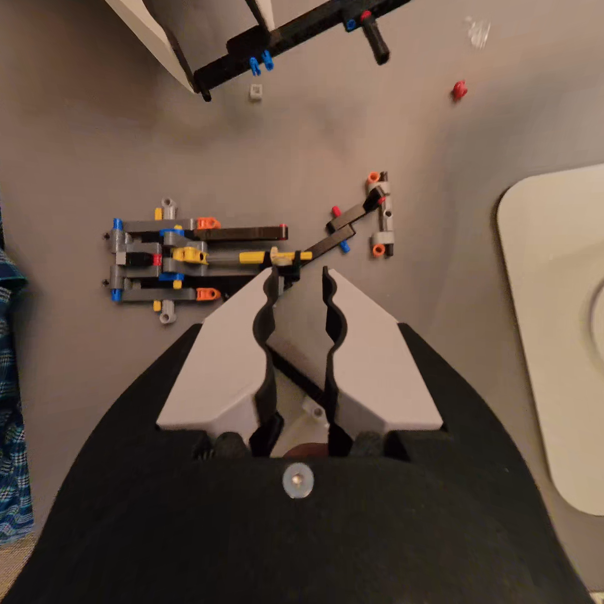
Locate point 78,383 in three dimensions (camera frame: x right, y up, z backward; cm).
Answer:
(-15.9, -5.7, -19.0)

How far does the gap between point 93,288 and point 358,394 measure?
0.208 meters

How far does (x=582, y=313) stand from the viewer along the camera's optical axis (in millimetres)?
180

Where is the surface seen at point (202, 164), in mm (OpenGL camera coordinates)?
(-73, 101, -192)

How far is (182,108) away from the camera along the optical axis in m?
0.193

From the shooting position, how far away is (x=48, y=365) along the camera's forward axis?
0.627 feet

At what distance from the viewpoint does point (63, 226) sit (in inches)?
7.61

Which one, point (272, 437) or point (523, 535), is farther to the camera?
point (272, 437)

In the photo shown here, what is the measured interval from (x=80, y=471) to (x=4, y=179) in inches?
10.11

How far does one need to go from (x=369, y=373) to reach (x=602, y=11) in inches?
12.66

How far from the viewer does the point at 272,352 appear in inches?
6.96

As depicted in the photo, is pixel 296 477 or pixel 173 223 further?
pixel 173 223

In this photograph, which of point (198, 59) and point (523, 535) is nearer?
point (523, 535)

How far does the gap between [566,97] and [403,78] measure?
0.115m

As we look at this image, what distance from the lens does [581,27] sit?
0.187 metres

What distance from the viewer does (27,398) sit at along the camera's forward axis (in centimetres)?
19.1

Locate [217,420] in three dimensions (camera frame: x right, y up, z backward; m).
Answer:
(-0.020, -0.028, -0.064)

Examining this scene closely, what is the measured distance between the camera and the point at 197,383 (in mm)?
72

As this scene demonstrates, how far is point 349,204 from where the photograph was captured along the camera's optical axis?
0.190 meters

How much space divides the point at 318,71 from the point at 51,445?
1.079ft

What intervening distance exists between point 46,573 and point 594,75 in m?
0.352
